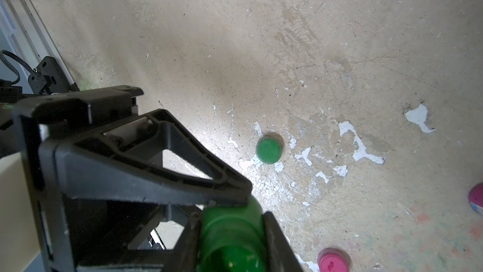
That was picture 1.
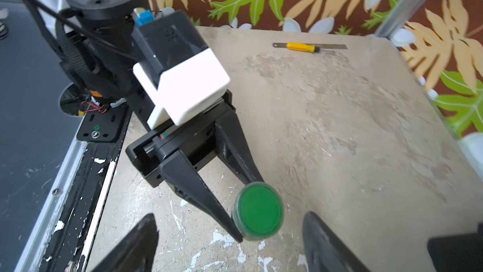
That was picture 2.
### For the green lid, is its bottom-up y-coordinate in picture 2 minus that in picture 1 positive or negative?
negative

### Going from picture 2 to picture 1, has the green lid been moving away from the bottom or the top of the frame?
the bottom

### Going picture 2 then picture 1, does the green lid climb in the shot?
yes

